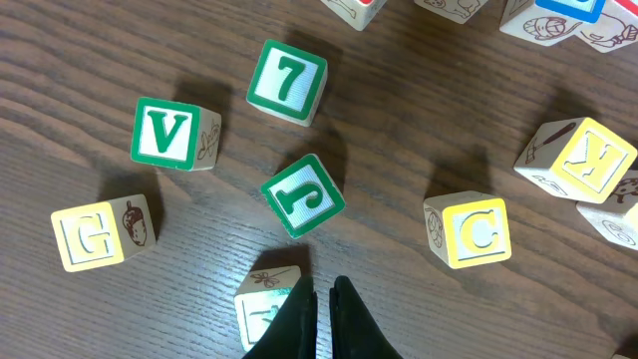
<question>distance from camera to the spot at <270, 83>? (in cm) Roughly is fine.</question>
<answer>~15cm.</answer>
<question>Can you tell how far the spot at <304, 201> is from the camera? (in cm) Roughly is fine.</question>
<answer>~15cm.</answer>
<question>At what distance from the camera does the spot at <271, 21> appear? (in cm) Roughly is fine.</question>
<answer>~17cm.</answer>
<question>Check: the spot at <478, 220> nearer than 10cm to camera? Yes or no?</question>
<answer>No.</answer>
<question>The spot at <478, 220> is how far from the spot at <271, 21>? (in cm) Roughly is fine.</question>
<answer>~15cm.</answer>
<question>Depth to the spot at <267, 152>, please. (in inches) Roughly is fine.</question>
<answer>~7in.</answer>
